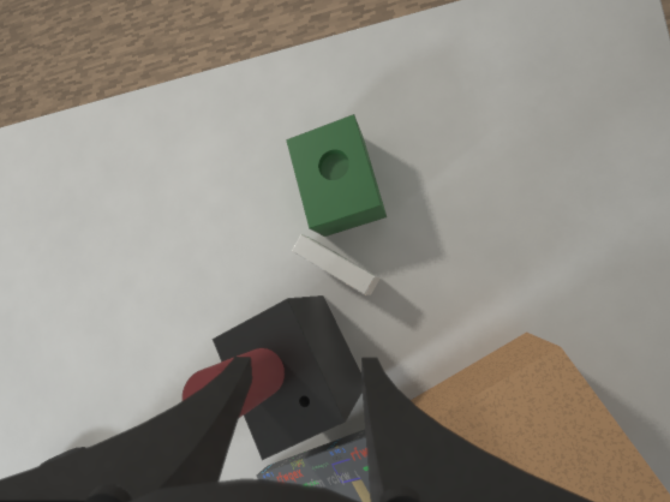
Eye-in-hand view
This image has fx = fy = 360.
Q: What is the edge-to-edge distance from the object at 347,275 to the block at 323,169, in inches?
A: approx. 0.2 inches
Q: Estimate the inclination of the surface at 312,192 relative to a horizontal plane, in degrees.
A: approx. 0°
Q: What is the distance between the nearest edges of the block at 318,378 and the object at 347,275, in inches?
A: approx. 0.7 inches
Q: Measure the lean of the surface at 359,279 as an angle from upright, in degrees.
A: approx. 90°
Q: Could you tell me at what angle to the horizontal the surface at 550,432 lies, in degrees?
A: approx. 0°
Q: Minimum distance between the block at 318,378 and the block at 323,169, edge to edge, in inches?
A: approx. 1.7 inches
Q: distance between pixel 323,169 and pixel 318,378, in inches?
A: approx. 5.3 inches
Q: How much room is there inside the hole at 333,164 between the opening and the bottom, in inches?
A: approx. 0.3 inches
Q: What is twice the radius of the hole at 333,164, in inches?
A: approx. 0.8 inches
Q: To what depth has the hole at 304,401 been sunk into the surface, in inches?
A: approx. 0.4 inches
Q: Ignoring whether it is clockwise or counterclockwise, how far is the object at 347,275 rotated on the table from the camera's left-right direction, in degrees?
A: approx. 30°
